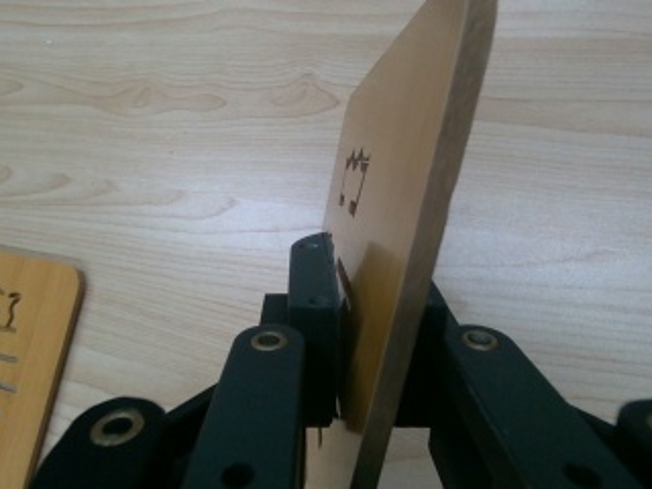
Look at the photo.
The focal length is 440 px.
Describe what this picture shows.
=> A black gripper holds a thin wooden board on its edge above a pale wood-grain surface, with part of another wooden piece lying at the left.
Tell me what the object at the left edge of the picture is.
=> It is part of a flat, light-brown wooden piece with a rounded corner, dark markings and narrow slots.
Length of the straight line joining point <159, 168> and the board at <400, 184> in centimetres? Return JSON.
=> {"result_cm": 21.5}
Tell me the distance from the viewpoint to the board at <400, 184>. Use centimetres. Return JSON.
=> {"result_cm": 7.2}
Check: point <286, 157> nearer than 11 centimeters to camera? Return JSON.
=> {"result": false}
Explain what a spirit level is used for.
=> A spirit level is used to check whether a surface is perfectly horizontal or vertical.
